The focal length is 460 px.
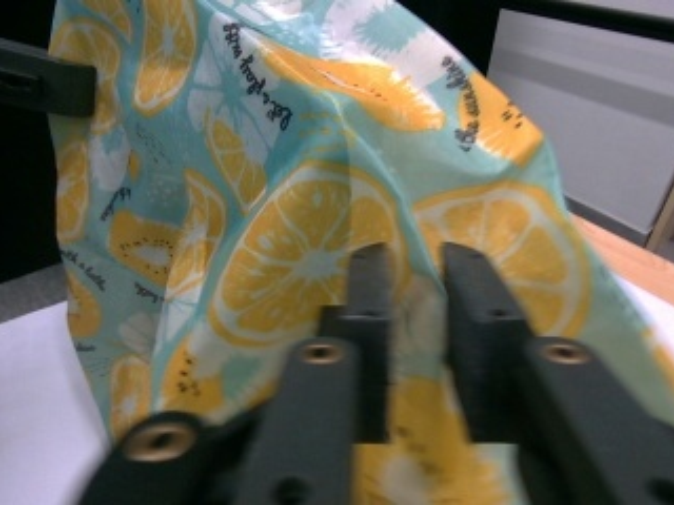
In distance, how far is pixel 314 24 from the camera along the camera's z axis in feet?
0.522

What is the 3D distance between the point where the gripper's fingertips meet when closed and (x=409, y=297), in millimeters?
5

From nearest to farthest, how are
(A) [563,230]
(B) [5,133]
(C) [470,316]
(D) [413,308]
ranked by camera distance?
(C) [470,316]
(D) [413,308]
(A) [563,230]
(B) [5,133]

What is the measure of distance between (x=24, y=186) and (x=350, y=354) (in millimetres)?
1313

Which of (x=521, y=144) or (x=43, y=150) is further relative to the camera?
(x=43, y=150)

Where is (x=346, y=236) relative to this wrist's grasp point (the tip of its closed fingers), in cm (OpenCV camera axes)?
(-1.5, -1.1, 1.1)

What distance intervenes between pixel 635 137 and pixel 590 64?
25.4 cm

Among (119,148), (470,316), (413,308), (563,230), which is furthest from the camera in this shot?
(119,148)

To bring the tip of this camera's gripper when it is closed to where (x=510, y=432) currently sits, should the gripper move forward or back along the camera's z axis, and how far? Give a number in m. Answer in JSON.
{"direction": "back", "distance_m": 0.035}

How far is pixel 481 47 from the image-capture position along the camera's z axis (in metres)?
1.292

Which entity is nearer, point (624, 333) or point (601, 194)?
point (624, 333)

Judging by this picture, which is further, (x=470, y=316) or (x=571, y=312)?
(x=571, y=312)

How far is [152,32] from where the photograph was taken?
0.181 m

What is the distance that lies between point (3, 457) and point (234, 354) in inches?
10.47

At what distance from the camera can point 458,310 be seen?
8.5 centimetres

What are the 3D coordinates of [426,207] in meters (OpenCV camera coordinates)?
(0.026, -0.013, 0.128)

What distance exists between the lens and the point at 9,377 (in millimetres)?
351

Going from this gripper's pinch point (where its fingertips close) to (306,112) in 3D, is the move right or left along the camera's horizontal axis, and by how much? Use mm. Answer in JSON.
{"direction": "left", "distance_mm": 26}

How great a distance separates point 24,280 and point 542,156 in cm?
160.8

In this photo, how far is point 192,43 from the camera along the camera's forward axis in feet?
0.536

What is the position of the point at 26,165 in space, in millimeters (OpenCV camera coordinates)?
(-719, -204, 1121)

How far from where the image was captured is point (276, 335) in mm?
134

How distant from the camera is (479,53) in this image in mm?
1308

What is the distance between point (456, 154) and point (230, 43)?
78mm

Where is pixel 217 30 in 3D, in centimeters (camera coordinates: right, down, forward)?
(-3.7, -7.1, 14.9)

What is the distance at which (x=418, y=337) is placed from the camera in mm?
109

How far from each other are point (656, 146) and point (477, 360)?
4.879 feet
